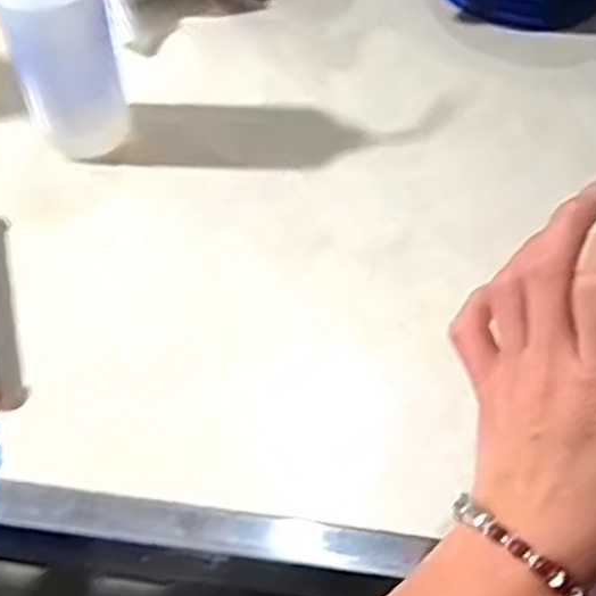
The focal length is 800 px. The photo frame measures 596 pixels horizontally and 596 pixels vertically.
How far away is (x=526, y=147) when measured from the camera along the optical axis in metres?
0.65

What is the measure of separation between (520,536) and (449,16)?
1.833 feet

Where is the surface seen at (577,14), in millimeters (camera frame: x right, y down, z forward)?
(270, -274, 760)

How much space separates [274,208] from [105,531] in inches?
10.30

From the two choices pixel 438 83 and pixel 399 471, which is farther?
pixel 438 83

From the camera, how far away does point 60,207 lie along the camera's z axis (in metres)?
0.60

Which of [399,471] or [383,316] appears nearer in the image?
[399,471]

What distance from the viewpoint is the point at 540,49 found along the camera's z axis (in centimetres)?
71.5

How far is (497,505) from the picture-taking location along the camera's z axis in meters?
0.34

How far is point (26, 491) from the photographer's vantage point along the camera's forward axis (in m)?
0.47

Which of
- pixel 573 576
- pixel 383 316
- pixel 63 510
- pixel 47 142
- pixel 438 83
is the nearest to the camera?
pixel 573 576

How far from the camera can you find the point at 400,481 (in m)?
0.49

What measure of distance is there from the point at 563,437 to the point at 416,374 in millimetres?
212

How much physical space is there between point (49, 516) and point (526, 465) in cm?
28.1

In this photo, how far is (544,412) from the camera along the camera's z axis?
0.32 m

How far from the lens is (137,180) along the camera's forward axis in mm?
617

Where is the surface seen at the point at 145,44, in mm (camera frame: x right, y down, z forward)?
(-134, -224, 718)

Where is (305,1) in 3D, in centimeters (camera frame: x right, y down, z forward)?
(0.8, -28.2, 76.3)

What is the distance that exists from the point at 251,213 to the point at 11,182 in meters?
0.18

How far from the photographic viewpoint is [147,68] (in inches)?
26.95

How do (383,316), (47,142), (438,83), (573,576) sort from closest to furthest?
(573,576)
(383,316)
(47,142)
(438,83)

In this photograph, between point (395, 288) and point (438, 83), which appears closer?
point (395, 288)

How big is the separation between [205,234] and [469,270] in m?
0.20
